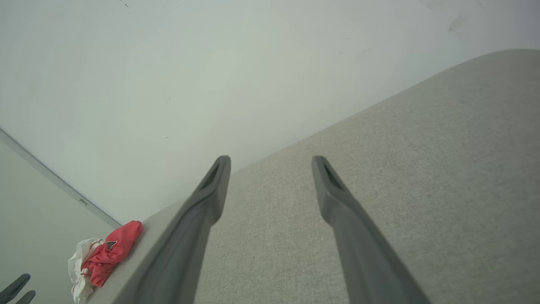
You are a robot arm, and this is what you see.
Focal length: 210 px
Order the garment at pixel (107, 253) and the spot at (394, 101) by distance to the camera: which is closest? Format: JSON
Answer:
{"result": "spot at (394, 101)"}
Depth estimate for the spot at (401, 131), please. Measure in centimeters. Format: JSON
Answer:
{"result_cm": 30.1}
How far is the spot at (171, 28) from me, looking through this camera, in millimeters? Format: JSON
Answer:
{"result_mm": 532}
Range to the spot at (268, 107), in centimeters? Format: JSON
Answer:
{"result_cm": 61.2}
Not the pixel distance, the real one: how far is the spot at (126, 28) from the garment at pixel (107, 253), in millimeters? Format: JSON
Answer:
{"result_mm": 575}
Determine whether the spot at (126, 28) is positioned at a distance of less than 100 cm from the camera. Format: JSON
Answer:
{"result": true}
